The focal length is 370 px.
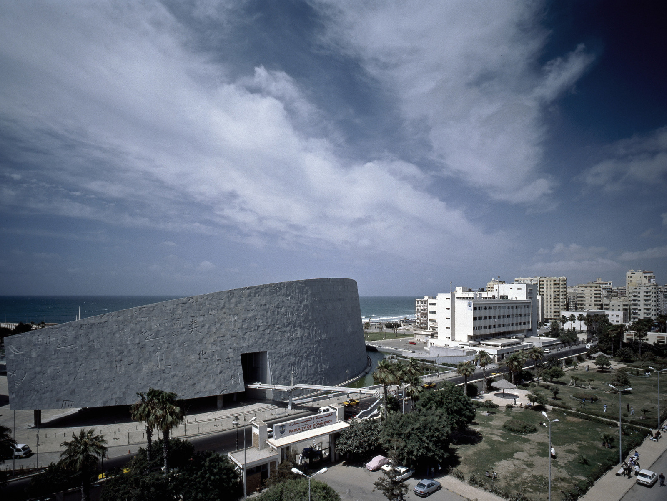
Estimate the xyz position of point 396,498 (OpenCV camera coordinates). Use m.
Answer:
(4.16, 16.30, 24.17)

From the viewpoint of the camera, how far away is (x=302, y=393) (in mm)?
49625

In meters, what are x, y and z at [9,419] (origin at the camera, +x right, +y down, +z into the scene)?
(-37.19, 19.37, 42.16)

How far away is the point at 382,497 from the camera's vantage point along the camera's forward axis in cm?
2544

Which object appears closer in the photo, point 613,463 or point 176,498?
point 176,498

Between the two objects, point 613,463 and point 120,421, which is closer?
point 613,463

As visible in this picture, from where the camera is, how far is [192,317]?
4438 cm

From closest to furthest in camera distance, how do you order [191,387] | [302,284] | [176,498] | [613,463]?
[176,498], [613,463], [191,387], [302,284]

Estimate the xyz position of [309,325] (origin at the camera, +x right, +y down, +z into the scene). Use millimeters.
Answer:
(-3499, 10983, 53562)

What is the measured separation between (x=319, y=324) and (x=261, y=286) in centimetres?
1149

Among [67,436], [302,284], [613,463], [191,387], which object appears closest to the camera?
[613,463]

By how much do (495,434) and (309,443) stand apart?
18.8 metres

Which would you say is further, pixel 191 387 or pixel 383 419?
pixel 191 387

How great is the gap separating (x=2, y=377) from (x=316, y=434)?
63600 mm

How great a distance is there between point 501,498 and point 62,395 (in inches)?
1673

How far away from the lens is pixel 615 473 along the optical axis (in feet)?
95.1

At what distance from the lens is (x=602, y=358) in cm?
6681

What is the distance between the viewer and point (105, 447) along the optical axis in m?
22.5

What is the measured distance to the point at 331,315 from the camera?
58.8m

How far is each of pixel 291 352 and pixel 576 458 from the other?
3312 cm

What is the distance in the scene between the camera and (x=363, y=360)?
6988cm

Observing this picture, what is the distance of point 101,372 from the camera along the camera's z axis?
4000 cm

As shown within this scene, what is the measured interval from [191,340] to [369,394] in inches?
899
